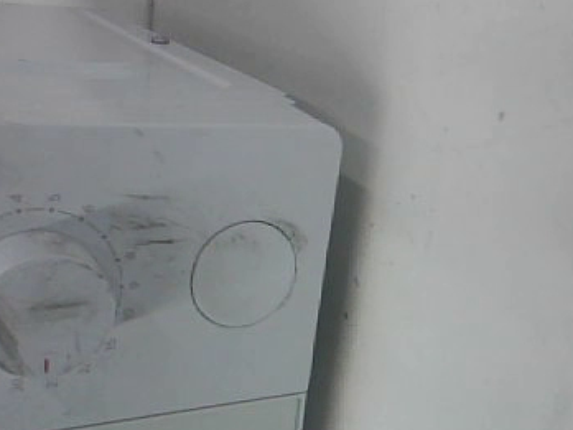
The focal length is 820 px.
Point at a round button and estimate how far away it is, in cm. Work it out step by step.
Location: (242, 275)
Edge pixels: (244, 221), (244, 327)
Span in pixels = 327 - 221 = 106 px
True span: about 3.5 cm
Depth = focal length * true span / span in pixels = 820 * 3.5 / 106 = 27.1 cm
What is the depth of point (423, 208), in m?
0.242
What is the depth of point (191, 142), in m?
0.231
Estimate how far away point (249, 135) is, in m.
0.237
